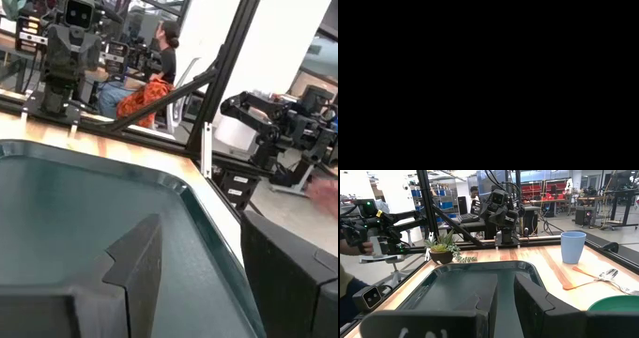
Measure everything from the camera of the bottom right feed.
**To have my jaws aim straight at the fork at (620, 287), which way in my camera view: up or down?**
down

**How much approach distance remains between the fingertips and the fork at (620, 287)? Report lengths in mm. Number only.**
241

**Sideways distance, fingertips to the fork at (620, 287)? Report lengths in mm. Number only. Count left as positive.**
-320

